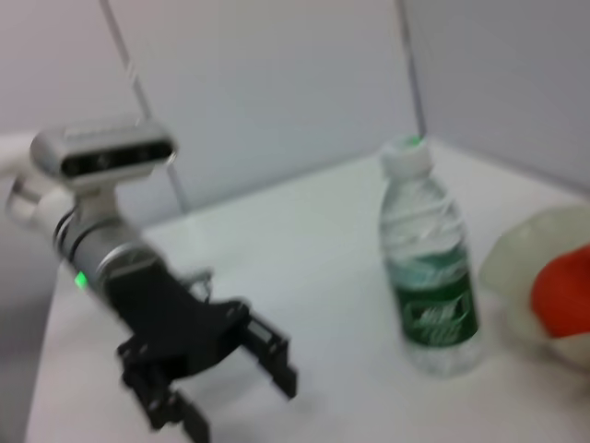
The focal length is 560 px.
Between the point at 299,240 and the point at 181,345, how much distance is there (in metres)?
0.358

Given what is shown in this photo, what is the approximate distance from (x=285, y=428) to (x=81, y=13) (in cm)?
60.3

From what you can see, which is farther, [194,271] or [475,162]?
[475,162]

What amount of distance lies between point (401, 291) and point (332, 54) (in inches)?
21.11

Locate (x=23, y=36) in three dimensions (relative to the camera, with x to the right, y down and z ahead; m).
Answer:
(-0.358, -0.241, 0.728)

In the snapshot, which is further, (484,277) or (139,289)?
(484,277)

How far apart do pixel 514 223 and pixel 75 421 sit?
463mm

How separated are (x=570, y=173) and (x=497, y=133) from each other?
4.89 inches

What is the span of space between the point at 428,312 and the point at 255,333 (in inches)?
4.79

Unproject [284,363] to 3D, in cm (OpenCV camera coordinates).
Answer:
(-1.0, 8.7, 34.7)

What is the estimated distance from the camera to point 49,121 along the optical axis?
2.547 feet

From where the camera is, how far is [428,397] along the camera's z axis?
15.81 inches

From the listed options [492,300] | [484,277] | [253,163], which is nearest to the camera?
[484,277]

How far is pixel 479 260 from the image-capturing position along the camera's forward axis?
545 mm

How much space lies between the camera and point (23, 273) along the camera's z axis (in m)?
0.817

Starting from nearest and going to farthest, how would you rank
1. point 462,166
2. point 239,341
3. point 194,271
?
point 239,341 → point 194,271 → point 462,166

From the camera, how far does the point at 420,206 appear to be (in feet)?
1.197

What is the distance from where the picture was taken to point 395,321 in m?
0.489

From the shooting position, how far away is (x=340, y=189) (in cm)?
79.8

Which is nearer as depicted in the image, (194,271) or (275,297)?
(275,297)

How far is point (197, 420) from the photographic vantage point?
0.311 meters

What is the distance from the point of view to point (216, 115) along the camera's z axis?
82.9 centimetres

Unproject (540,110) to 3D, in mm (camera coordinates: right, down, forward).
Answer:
(270, -127, 635)
